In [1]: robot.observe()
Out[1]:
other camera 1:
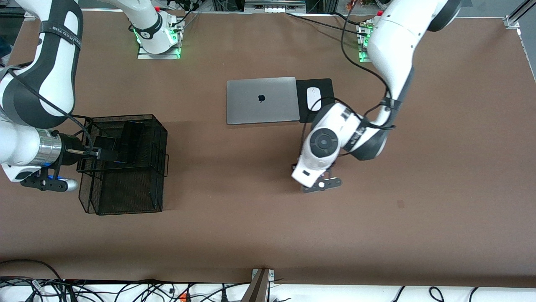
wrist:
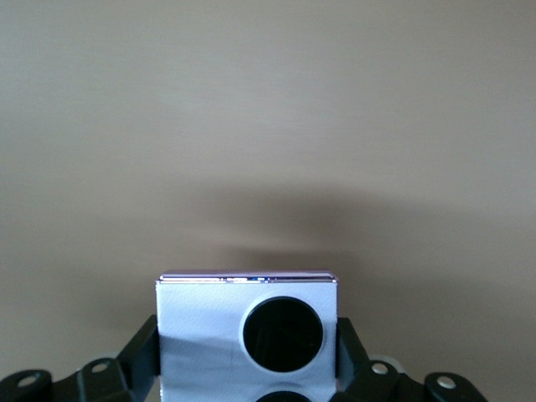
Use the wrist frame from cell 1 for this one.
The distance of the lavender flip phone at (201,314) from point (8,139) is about 8.6 inches.
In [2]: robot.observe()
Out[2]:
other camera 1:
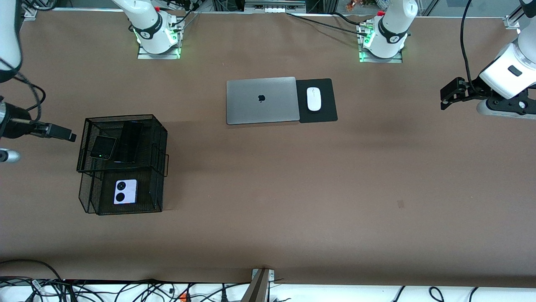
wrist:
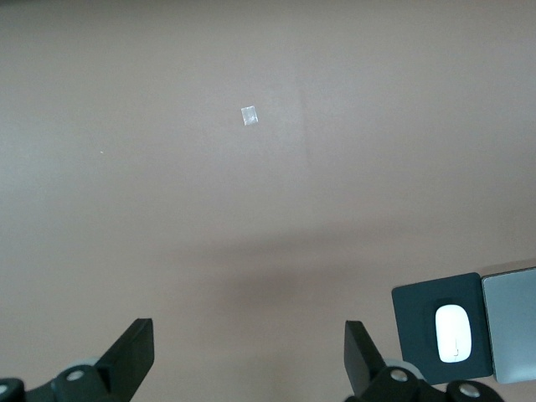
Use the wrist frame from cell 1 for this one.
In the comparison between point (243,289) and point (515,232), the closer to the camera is point (243,289).
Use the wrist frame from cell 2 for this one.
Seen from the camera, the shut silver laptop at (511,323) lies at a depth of 23.1 inches.
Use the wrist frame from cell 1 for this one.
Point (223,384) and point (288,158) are 5.8 inches apart.
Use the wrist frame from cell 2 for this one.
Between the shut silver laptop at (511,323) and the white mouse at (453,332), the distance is 4.1 inches.
